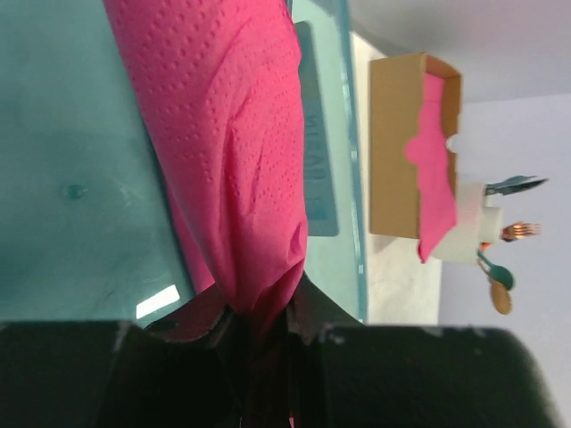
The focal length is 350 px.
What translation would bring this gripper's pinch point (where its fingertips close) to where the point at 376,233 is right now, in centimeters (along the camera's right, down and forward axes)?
(12.1, 0.2, 29.3)

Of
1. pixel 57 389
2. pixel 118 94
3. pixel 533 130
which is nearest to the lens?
pixel 57 389

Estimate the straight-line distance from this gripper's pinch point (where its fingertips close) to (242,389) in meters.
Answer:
0.062

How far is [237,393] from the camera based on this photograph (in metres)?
0.088

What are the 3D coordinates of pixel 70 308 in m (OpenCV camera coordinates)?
(-0.101, 0.043, 0.165)

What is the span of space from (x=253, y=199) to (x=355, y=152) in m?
0.161

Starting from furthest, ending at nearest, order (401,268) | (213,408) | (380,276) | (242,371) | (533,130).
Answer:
(533,130)
(401,268)
(380,276)
(242,371)
(213,408)

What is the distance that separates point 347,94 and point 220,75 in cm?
16.4

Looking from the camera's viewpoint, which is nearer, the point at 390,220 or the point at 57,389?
the point at 57,389

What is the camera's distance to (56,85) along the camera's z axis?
0.153m

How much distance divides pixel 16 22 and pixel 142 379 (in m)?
0.166

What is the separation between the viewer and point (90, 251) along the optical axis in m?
0.170

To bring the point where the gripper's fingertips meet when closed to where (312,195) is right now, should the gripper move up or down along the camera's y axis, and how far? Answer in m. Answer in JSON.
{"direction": "up", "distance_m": 0.032}

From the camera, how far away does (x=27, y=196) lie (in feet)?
0.484

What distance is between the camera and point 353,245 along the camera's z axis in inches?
9.18

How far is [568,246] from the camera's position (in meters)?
0.720

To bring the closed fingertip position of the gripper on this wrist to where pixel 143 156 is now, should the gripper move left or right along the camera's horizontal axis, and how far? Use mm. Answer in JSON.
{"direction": "left", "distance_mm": 70}

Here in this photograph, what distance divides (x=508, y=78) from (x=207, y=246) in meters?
0.706

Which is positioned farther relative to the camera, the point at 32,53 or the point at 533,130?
the point at 533,130

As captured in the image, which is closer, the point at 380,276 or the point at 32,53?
the point at 32,53

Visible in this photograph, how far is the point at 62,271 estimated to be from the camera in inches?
6.34

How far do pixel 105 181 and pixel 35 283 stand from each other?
55 mm

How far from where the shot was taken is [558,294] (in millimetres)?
737

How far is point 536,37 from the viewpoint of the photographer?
16.74 inches

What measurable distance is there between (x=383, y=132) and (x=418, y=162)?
5.5 centimetres

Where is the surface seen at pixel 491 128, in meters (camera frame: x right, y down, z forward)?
(0.469, -0.202, 0.785)

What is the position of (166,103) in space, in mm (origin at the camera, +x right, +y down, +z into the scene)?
(-19, -18, 56)
